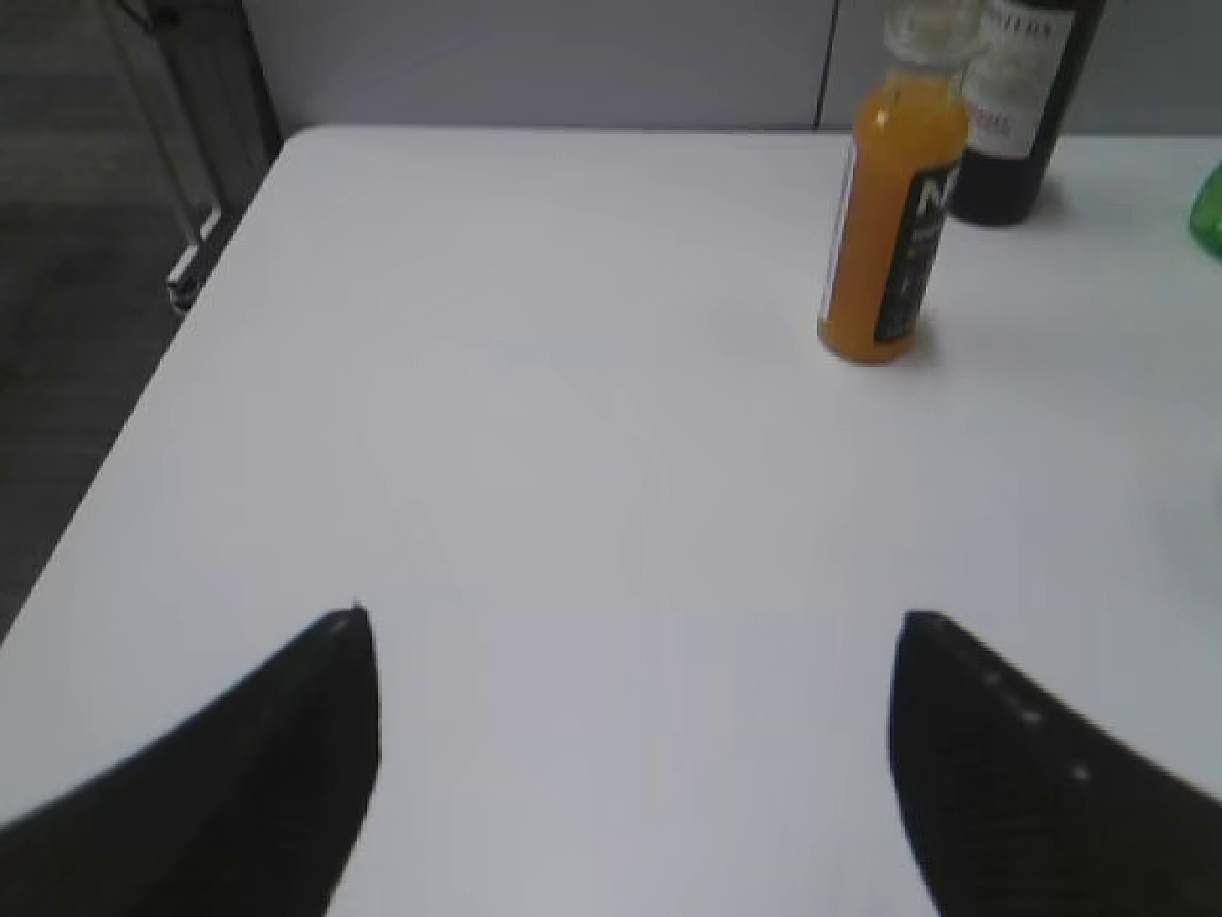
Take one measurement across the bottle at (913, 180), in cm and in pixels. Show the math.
Physical size ≈ 4.6 cm
Opposite edges: (846, 168), (951, 188)
Size in the image = √((951 − 846)² + (188 − 168)²) = 107 px
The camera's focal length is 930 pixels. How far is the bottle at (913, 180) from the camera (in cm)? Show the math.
Depth = focal length × physical size ÷ size in the image = 930 × 4.6 ÷ 107 = 40.0 cm
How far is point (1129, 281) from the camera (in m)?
0.507
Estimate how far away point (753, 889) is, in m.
0.306
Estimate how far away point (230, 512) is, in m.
0.429
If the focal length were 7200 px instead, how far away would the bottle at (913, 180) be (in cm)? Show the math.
Depth = focal length × physical size ÷ size in the image = 7200 × 4.6 ÷ 107 = 309.5 cm
